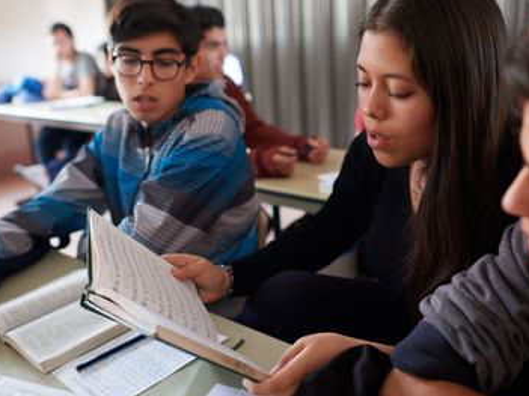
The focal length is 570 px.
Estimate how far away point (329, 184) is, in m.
2.049
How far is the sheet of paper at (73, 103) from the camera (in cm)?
384.0
